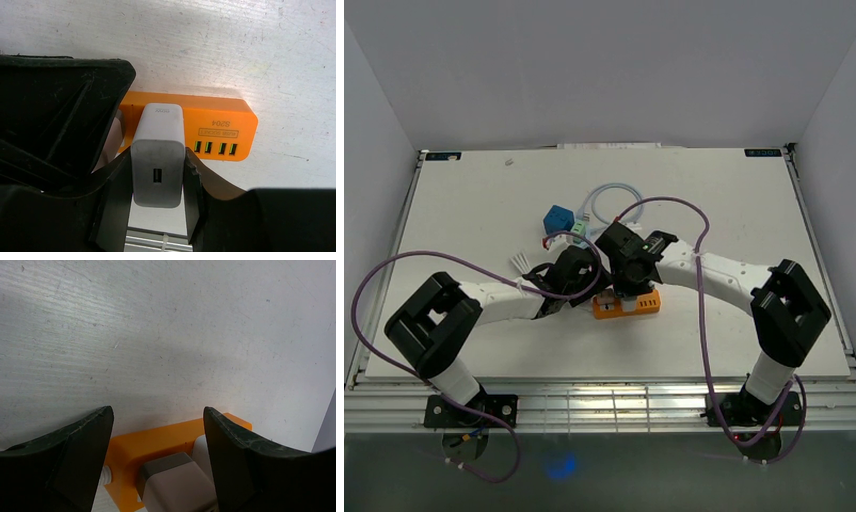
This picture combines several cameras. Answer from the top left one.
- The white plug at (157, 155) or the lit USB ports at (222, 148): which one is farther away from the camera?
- the lit USB ports
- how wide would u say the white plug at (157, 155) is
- around 1.3 inches
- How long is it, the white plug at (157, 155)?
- around 3.0 inches
